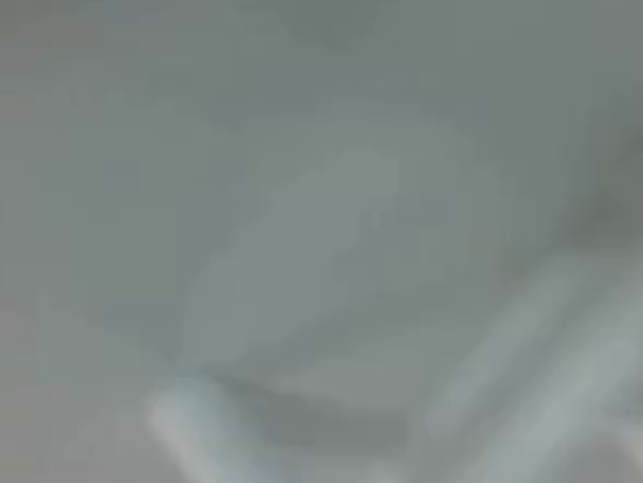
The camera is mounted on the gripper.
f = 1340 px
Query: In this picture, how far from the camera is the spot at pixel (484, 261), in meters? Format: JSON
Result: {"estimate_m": 0.206}
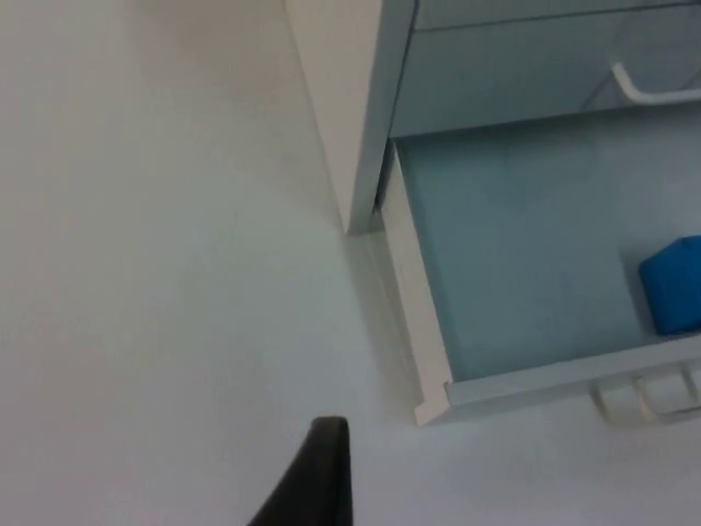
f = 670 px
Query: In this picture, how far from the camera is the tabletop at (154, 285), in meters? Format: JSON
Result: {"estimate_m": 0.432}
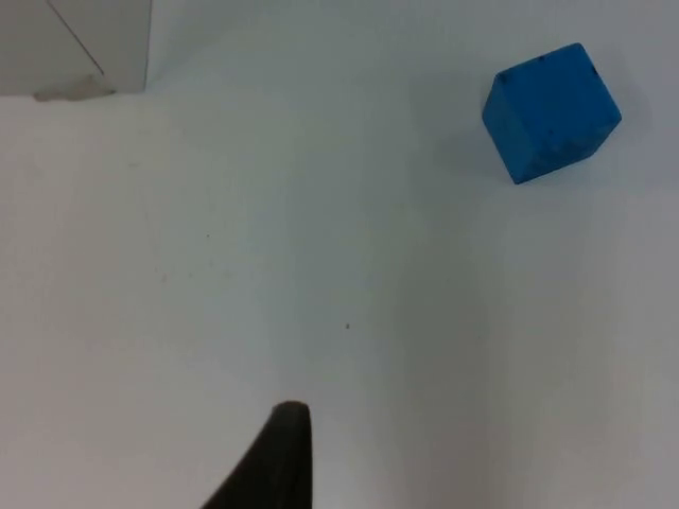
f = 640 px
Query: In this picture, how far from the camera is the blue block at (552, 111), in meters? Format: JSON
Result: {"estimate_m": 0.340}
